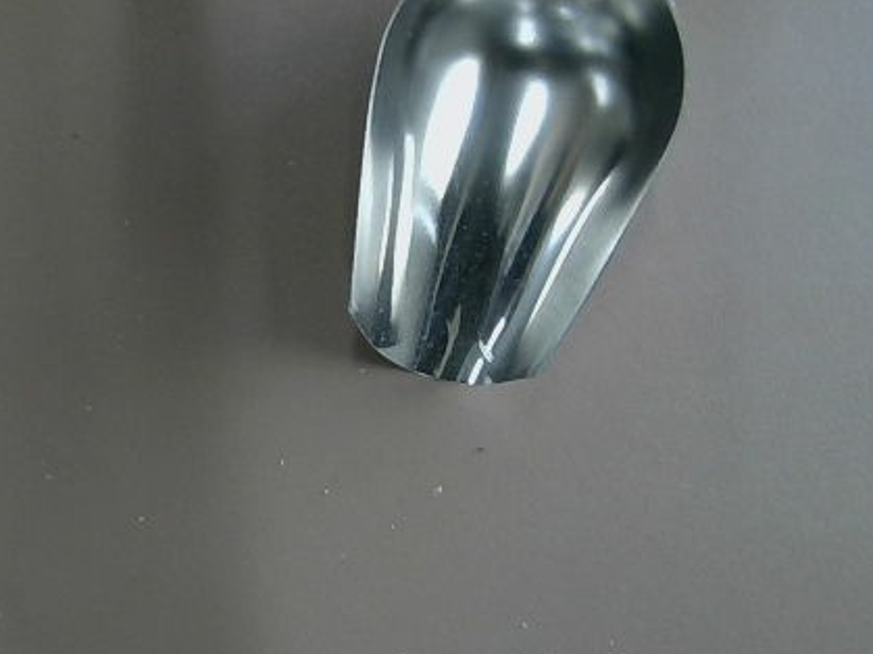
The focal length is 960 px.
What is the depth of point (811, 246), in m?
0.342
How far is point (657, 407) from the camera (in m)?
0.342
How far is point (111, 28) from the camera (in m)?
0.344
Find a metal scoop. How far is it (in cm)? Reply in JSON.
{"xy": [526, 92], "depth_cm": 31.7}
